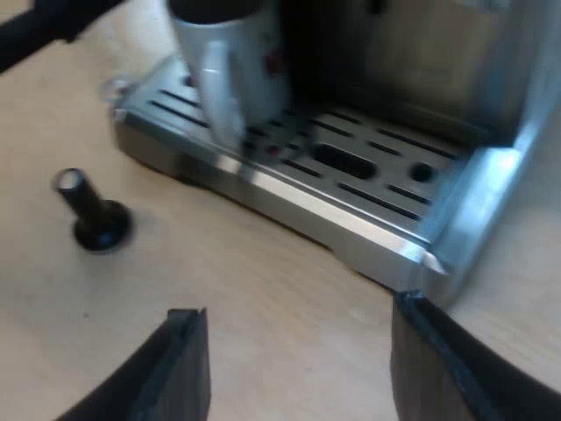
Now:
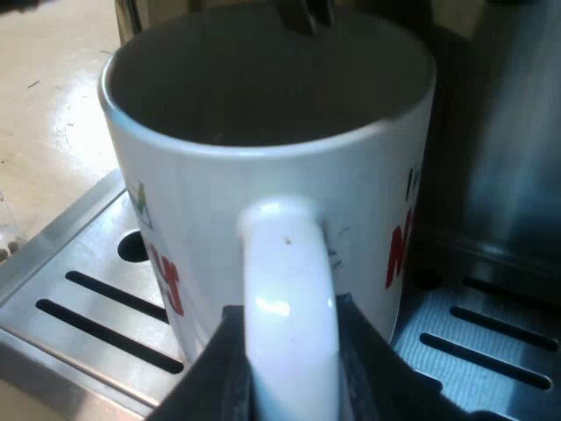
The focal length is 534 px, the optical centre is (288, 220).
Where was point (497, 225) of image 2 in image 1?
[336, 68]
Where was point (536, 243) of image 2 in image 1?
[351, 76]
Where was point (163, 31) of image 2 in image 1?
out of view
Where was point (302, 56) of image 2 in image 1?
out of view
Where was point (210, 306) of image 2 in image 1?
[198, 89]
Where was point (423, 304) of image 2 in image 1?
[298, 103]
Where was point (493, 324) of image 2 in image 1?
[324, 110]
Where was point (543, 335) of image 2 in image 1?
[343, 114]
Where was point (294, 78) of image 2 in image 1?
out of view
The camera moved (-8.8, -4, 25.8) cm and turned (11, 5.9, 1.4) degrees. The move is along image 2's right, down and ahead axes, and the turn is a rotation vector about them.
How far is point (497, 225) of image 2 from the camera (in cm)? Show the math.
In image 1: (336, 68)
Lens distortion: small
Corrected for the turn = (336, 68) rotated by (-11, -5.9, -1.4) degrees = (278, 174)
Parallax in x = 278 - 497 = -219 px
Pixels from centre = 278 - 288 = -10 px
Depth = (focal length * move right - pixels from centre * move ahead) / parallax = (534 * (-8.8) - (-10) * 25.8) / (-219) = (-4699.2 - (-258)) / (-219) = -4441.2 / (-219) = 20.3 cm
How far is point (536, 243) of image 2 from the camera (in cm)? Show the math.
In image 1: (351, 76)
Lens distortion: small
Corrected for the turn = (351, 76) rotated by (-11, -5.9, -1.4) degrees = (292, 182)
Parallax in x = 292 - 536 = -244 px
Pixels from centre = 292 - 288 = 4 px
Depth = (focal length * move right - pixels from centre * move ahead) / parallax = (534 * (-8.8) - 4 * 25.8) / (-244) = (-4699.2 - 103.2) / (-244) = -4802.4 / (-244) = 19.7 cm
